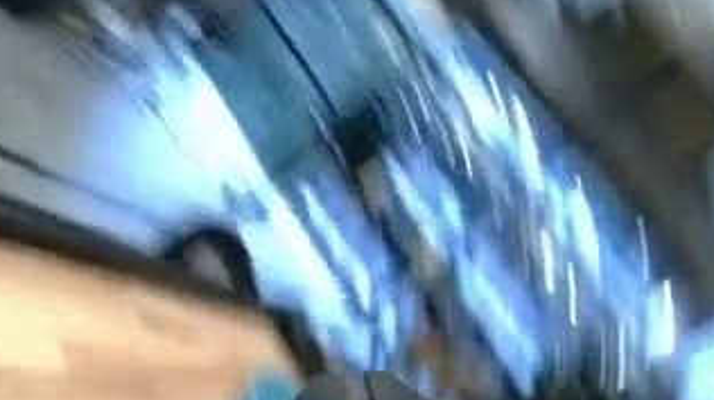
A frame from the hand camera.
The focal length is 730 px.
Prompt: depth of the point at (665, 233)
I need it in meters. Tell me briefly.
Response: Approximately 3.18 m.

Prompt: Tell me how far into the scene the point at (631, 229) sits, measured from the camera. I need it in meters. Tell me briefly.
Response: Maybe 3.22 m.

Prompt: how much behind the point at (606, 326) is the point at (184, 188)
I need it in meters. Tell me briefly.
Response: 0.89 m farther.

Prompt: Need the camera-distance difference: the point at (342, 28) minus the point at (586, 109). I need it in meters. Answer in a sentence.
Response: It's 0.68 m farther away.

Prompt: From this vantage point, how far off is the point at (71, 240)? I need it in meters. Tell me briefly.
Response: Around 0.48 m.

